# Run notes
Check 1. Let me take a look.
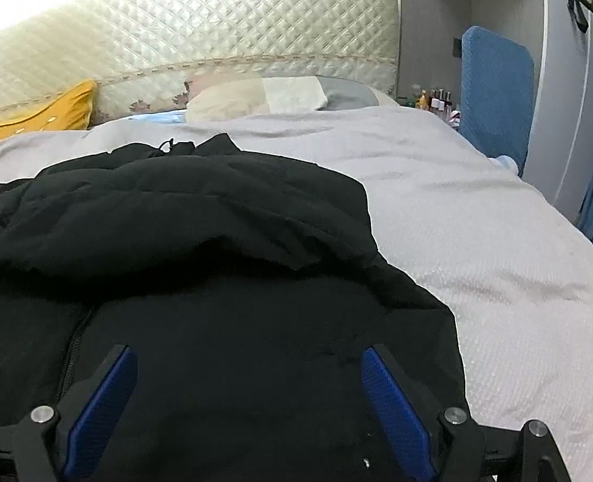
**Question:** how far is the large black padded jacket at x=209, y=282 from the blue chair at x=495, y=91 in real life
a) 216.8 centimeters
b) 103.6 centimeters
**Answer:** b)

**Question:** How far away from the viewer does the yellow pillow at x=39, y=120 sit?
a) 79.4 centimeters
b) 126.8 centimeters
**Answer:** a)

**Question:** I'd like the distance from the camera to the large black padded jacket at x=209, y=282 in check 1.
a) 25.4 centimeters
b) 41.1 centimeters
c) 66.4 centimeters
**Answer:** a)

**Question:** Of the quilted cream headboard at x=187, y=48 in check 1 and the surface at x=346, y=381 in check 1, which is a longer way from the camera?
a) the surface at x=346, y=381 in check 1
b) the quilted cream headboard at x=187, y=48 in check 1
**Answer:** b)

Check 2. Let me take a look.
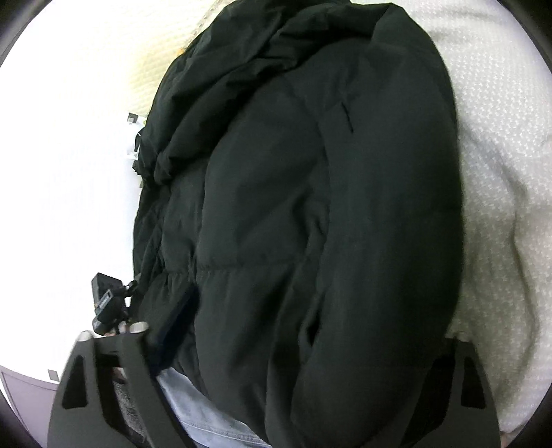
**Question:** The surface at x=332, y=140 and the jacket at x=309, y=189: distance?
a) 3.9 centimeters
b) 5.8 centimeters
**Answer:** a)

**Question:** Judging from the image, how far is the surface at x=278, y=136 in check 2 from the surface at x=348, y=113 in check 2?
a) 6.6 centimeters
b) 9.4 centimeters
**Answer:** a)

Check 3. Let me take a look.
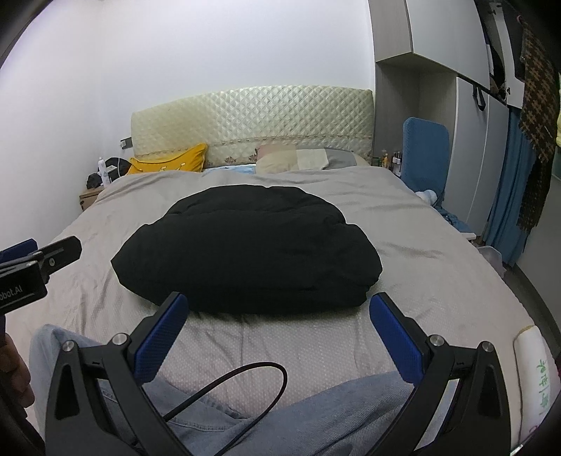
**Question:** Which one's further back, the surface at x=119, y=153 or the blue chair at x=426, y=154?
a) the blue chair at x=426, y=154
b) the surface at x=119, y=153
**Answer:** b)

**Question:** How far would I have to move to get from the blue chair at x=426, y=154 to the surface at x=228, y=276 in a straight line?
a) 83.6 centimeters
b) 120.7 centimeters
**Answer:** b)

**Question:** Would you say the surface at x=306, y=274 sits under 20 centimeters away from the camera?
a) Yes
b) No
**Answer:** b)

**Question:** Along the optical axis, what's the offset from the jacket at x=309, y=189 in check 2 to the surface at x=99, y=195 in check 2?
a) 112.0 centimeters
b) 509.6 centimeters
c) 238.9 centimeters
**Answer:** a)

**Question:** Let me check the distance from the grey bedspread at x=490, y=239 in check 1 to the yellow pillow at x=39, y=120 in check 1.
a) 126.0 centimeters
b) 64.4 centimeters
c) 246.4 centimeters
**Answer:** a)

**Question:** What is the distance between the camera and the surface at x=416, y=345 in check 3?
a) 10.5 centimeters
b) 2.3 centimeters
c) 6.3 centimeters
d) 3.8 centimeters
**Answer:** c)

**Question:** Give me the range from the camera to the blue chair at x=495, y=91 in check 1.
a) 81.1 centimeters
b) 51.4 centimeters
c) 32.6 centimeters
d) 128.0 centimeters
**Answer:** a)

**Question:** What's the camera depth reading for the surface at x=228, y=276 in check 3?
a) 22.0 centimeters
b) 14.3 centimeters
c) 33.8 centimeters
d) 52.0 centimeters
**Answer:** c)

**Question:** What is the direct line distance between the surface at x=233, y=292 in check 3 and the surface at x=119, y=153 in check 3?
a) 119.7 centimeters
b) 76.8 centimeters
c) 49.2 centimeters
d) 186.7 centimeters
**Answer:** d)

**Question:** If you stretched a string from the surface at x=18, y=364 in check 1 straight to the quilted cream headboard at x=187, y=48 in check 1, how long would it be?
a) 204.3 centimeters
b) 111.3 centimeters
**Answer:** b)

